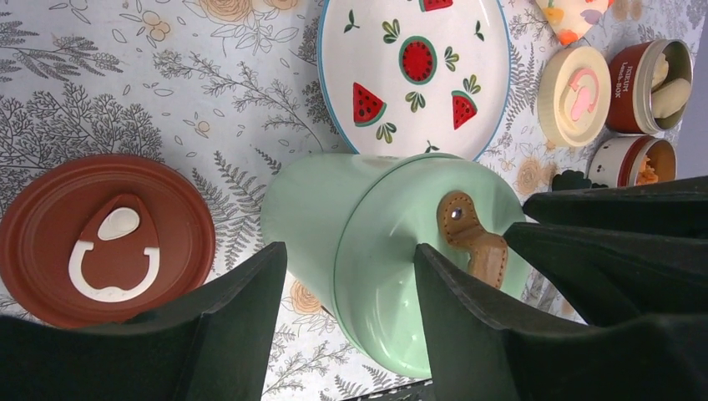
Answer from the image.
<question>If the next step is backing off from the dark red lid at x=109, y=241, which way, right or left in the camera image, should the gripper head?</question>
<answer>right</answer>
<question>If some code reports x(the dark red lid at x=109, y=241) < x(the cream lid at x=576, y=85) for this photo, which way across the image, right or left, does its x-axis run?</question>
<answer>right</answer>
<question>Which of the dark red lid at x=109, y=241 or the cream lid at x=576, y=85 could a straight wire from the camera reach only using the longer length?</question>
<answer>the cream lid</answer>
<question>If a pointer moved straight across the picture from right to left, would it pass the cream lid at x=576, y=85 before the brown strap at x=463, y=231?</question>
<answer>yes</answer>
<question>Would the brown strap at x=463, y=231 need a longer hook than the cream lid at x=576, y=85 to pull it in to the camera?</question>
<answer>no</answer>
